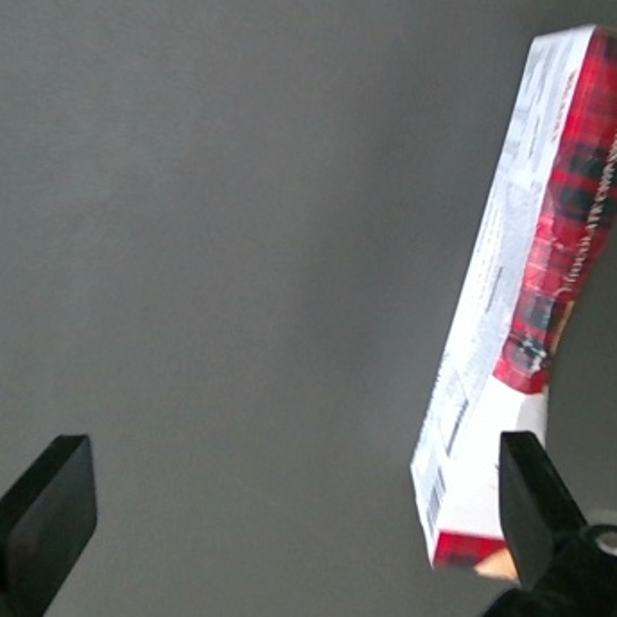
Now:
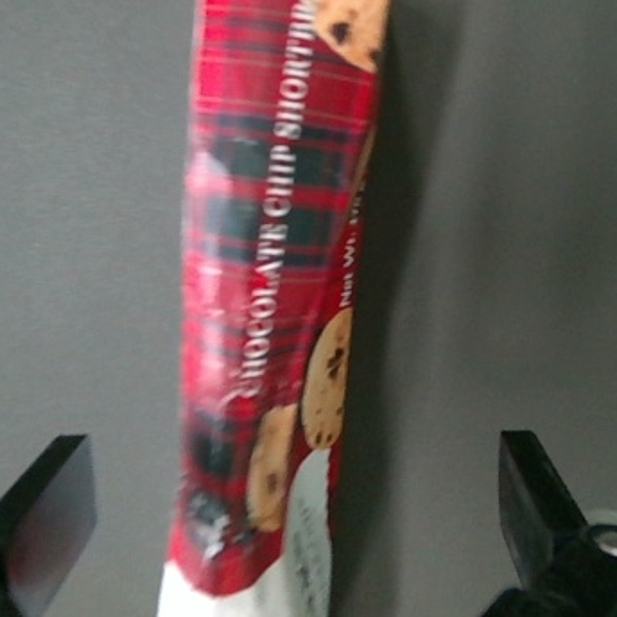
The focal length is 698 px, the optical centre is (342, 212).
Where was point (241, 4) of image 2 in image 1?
[602, 86]
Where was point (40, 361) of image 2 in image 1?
[346, 262]
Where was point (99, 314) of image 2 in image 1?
[390, 237]
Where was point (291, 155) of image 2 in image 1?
[613, 168]
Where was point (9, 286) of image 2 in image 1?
[336, 211]
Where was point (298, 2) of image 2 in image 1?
out of view
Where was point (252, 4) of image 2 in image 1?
[607, 87]
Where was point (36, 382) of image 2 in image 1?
[341, 276]
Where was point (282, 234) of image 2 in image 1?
[600, 209]
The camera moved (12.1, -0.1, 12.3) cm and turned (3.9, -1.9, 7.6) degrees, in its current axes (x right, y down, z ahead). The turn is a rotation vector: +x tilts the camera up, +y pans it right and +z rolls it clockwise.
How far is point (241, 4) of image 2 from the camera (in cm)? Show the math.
In image 1: (602, 86)
Lens distortion: small
Corrected for the turn = (602, 86) rotated by (-3.9, 1.9, -7.6) degrees = (609, 98)
Shift in x = 609 − 241 = 368 px
Pixels from centre = 609 − 342 = 267 px
Depth = (focal length × move right − pixels from centre × move ahead) ÷ shift = (698 × 12.1 − 267 × 12.3) ÷ 368 = (8445.8 − 3284.1) ÷ 368 = 5161.7 ÷ 368 = 14.0 cm
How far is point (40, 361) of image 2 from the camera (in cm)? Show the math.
In image 1: (346, 262)
Lens distortion: small
Corrected for the turn = (346, 262) rotated by (-3.9, 1.9, -7.6) degrees = (379, 307)
Shift in x = 379 − 40 = 339 px
Pixels from centre = 379 − 342 = 37 px
Depth = (focal length × move right − pixels from centre × move ahead) ÷ shift = (698 × 12.1 − 37 × 12.3) ÷ 339 = (8445.8 − 455.1) ÷ 339 = 7990.7 ÷ 339 = 23.6 cm
